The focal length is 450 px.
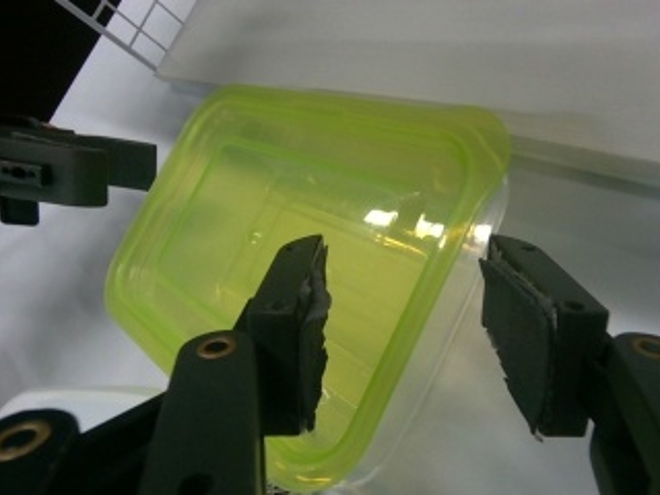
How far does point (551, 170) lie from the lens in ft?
0.495

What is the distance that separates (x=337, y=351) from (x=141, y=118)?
0.889 ft

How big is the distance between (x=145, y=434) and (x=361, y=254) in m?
0.128

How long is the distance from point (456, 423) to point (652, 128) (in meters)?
0.109

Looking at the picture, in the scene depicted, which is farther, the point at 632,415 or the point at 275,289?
the point at 275,289

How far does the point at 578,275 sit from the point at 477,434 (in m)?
0.060

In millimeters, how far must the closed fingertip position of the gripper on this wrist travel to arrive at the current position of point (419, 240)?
63

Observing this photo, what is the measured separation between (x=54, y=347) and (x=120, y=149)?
0.542 feet

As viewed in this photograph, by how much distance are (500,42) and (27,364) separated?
0.351 metres

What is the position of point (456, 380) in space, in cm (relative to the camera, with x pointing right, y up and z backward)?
(4.3, -4.5, -14.8)

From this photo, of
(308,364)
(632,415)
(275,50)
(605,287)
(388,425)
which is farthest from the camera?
(275,50)

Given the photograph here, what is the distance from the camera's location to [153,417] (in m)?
0.068

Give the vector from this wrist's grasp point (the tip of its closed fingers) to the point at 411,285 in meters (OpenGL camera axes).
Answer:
(0.012, -0.008, -0.057)

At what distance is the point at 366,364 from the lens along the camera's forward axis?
0.558ft

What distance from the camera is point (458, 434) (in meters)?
0.142

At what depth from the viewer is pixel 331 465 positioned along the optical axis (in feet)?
0.364

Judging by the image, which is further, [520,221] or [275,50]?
[275,50]

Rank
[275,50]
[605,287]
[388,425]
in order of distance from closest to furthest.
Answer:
[605,287]
[388,425]
[275,50]

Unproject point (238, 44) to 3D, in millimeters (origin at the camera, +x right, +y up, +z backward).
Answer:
(-56, 126, -282)

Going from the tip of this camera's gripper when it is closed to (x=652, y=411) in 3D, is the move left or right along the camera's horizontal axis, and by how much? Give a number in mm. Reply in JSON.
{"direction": "right", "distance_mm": 23}

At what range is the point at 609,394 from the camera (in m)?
0.066

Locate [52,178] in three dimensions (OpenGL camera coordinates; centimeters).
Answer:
(-10.4, 2.6, -17.7)

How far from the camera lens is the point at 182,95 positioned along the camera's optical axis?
13.05 inches

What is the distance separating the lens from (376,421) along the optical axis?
110 mm

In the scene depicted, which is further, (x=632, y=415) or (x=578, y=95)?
(x=578, y=95)

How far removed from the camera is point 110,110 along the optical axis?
397 millimetres

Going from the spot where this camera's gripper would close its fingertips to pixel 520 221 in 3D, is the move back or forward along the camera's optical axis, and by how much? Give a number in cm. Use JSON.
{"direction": "forward", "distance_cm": 4.1}
